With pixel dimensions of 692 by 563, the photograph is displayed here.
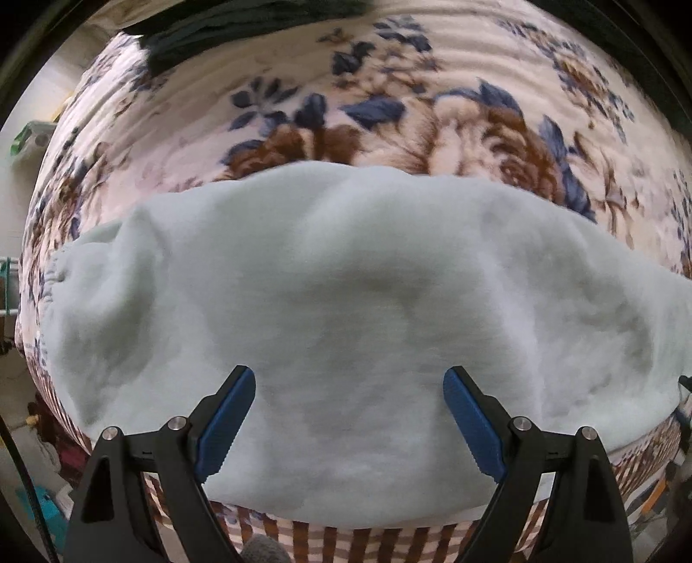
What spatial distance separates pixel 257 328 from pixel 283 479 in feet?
0.280

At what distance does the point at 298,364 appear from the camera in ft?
0.399

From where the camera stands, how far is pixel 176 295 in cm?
13.3

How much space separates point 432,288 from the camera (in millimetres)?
114

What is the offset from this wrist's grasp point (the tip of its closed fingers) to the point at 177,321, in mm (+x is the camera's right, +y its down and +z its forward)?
(-106, -17, 2)

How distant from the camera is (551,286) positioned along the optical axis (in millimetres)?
125

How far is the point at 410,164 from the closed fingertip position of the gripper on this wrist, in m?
0.131

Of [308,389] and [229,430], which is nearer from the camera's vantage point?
[229,430]

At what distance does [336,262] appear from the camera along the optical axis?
112 millimetres

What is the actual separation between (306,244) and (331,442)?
0.098 meters

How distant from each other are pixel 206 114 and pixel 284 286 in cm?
19.7

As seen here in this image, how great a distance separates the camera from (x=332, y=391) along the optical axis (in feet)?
0.395

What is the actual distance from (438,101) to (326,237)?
15.7 centimetres

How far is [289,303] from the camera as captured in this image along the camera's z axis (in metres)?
0.119

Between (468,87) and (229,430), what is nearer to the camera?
(229,430)

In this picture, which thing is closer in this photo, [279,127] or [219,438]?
[219,438]

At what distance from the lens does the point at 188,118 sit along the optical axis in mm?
173

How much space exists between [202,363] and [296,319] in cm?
6.6

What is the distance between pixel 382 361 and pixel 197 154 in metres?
0.215

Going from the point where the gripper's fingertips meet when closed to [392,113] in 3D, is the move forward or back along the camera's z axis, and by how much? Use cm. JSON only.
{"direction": "forward", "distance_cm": 3.1}

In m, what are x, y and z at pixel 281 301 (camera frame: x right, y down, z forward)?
(-0.033, 0.004, 0.119)

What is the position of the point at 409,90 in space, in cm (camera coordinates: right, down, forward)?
(4.6, -16.1, 16.1)

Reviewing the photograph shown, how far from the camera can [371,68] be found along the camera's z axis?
16.4 centimetres

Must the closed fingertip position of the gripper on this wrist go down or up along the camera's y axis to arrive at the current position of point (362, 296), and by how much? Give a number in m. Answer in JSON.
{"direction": "up", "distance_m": 0.033}

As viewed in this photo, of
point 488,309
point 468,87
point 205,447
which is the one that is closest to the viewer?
point 205,447

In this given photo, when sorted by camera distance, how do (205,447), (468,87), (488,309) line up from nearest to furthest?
1. (205,447)
2. (488,309)
3. (468,87)

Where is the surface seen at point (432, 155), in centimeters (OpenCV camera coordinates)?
(5.6, -9.5, 15.9)
